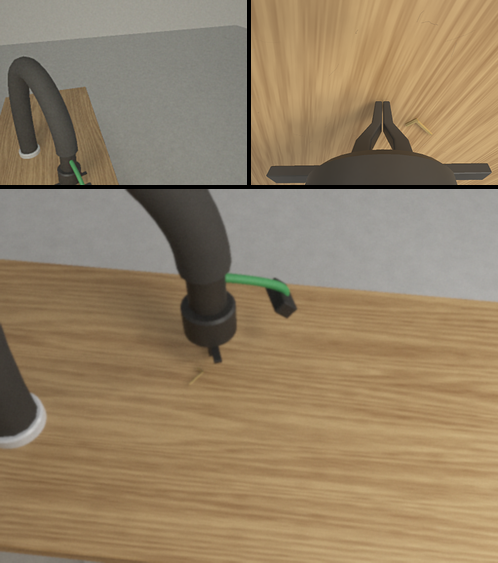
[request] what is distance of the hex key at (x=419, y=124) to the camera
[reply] 15.1 centimeters.
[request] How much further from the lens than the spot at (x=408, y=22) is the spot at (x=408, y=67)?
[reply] The gap is 2.1 centimeters.
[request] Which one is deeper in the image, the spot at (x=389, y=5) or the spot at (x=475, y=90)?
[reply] Farther: the spot at (x=475, y=90)
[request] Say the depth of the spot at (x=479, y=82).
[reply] About 11.9 centimeters.
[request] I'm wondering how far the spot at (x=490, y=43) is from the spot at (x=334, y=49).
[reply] 10.4 centimeters
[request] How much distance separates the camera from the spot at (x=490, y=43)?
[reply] 9.6 centimeters.
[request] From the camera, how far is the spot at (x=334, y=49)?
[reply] Roughly 10.2 centimeters from the viewpoint.
